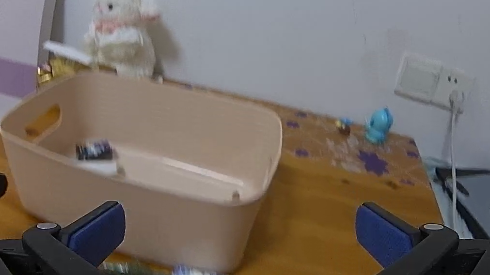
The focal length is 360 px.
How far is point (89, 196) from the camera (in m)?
0.288
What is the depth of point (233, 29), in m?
0.696
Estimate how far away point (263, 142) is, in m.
0.436
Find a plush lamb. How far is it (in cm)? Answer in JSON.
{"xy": [117, 38], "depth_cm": 61.1}
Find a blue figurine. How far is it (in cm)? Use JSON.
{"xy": [381, 121], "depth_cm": 63.2}
